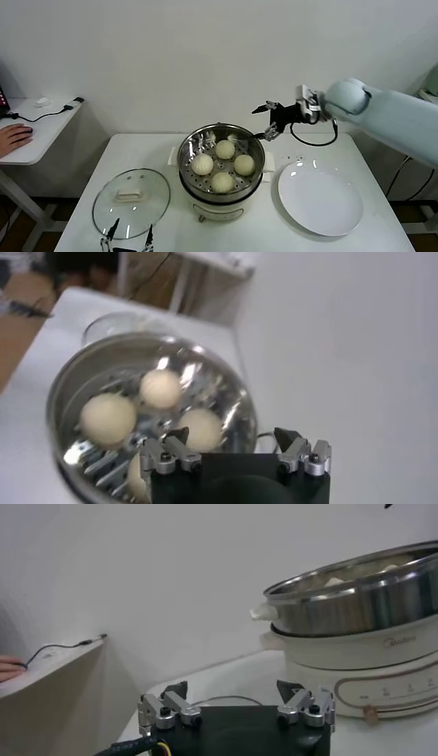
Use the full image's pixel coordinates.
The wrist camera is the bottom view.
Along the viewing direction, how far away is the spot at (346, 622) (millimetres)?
~301 mm.
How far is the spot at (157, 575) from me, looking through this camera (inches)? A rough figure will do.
~28 in.
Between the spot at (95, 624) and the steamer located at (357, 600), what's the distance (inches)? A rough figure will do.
~29 in.
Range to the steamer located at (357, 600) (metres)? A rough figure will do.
~0.29 m.
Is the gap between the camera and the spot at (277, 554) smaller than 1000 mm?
Yes.
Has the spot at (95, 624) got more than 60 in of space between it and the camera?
No.
